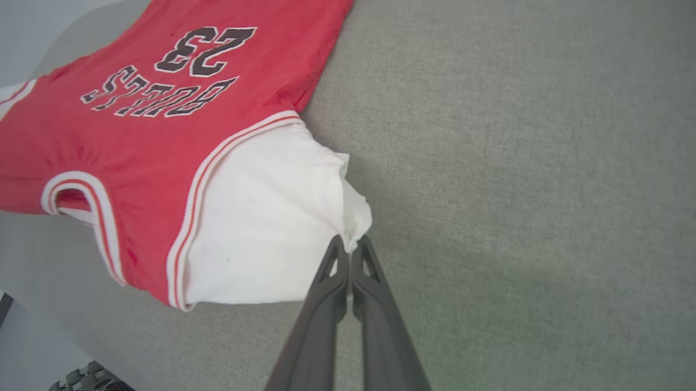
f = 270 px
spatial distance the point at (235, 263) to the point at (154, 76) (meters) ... 0.252
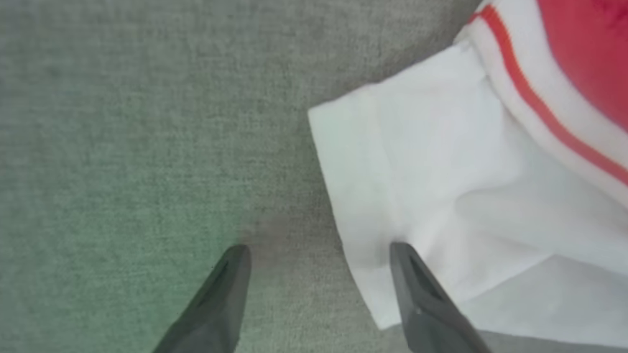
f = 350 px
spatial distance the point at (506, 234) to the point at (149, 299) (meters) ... 0.101
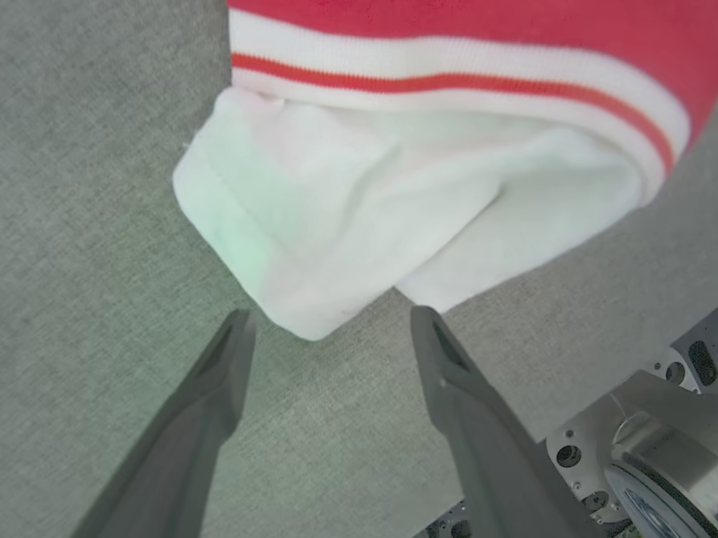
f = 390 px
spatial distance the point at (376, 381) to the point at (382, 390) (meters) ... 0.004
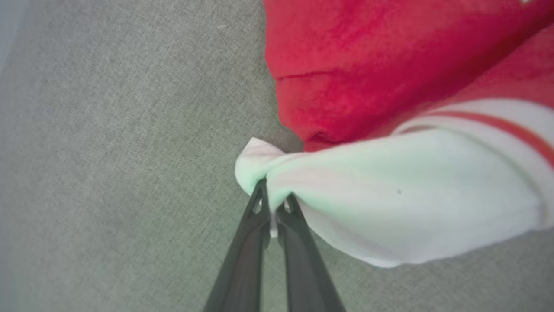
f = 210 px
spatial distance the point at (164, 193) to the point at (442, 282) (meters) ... 0.164
